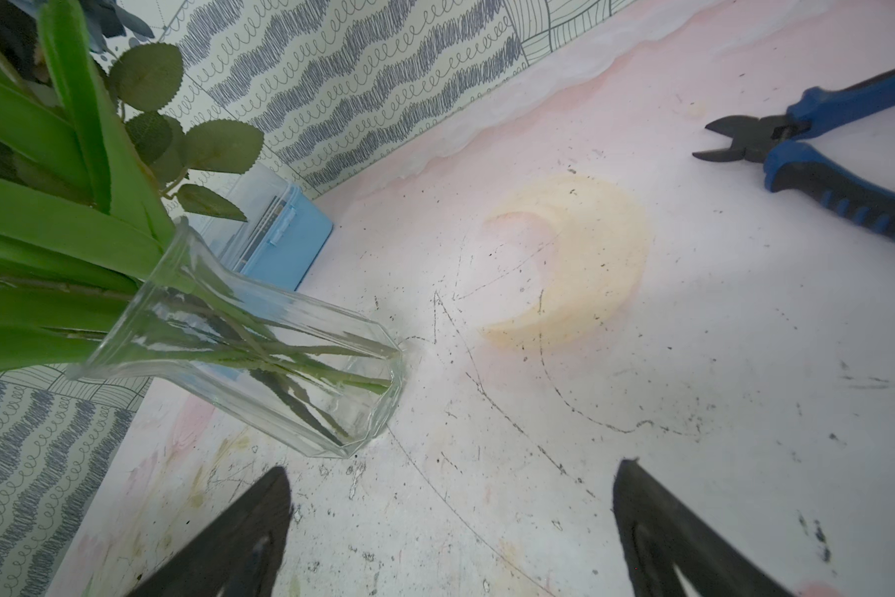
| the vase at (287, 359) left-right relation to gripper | Left. |
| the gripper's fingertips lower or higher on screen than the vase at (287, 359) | Lower. |
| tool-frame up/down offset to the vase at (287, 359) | 51 mm down. |
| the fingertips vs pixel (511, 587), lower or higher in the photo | Higher. |
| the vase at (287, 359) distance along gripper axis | 120 mm. |
